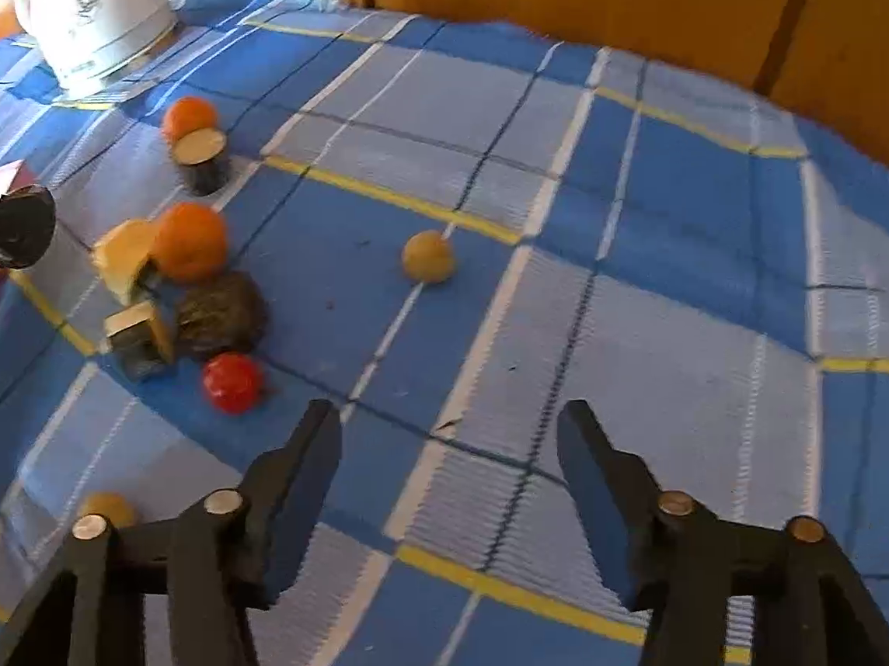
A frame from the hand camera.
Question: What's farther from the viewpoint: the tan round fruit at pixel <425, 255> or the red tomato?
Answer: the tan round fruit

Question: How far back from the lens is the white ceramic kettle?
Answer: 290 mm

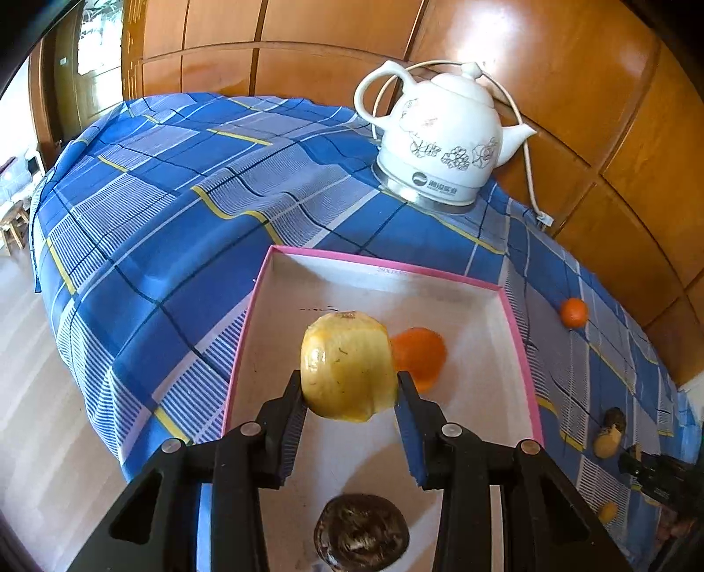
Question: What's farther from the viewpoint: the peeled yellow fruit at pixel <348, 374> or the kettle?
Answer: the kettle

Question: How far back from the lens is the white tray?
Answer: 175 mm

